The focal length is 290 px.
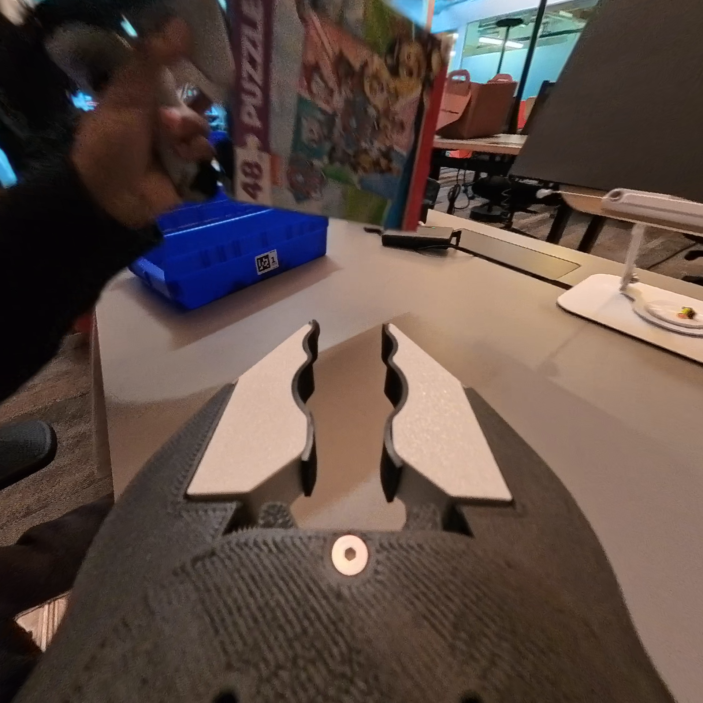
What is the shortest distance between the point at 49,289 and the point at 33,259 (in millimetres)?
21

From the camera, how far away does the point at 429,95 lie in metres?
0.30

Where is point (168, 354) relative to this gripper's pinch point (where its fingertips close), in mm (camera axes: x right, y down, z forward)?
(-206, 18, 180)

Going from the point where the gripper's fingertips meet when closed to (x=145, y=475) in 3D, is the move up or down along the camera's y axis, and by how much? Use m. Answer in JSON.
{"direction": "down", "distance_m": 0.042}

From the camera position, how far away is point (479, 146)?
1632mm

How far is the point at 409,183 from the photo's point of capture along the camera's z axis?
1.094ft

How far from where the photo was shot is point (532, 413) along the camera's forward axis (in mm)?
266

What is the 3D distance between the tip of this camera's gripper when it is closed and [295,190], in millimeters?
198

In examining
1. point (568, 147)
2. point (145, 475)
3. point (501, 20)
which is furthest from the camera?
point (501, 20)

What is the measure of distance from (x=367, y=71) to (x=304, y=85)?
0.07 meters

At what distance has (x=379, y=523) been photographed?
196mm

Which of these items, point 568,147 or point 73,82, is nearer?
point 73,82

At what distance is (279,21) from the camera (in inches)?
8.94

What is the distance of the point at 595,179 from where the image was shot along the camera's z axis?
1.074 ft

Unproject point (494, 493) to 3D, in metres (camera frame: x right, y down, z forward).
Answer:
(0.031, 0.030, 0.063)

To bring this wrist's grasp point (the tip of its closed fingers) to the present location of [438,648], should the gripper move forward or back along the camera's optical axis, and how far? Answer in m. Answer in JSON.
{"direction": "back", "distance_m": 0.112}

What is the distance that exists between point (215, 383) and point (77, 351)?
5.451 feet

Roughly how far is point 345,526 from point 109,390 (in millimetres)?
264

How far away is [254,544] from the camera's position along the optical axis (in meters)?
0.05

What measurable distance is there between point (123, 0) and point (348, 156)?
17.7cm

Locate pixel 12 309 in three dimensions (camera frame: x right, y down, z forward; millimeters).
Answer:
(-235, -29, 204)

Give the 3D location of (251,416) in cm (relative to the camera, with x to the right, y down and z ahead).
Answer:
(-2.8, 1.8, 8.2)

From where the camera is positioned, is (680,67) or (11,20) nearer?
(11,20)

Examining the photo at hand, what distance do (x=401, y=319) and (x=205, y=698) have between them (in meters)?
0.37

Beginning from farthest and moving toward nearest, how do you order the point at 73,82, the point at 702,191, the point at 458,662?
the point at 702,191, the point at 73,82, the point at 458,662

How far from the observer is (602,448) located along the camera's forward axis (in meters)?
0.24

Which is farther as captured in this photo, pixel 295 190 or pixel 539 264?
pixel 539 264
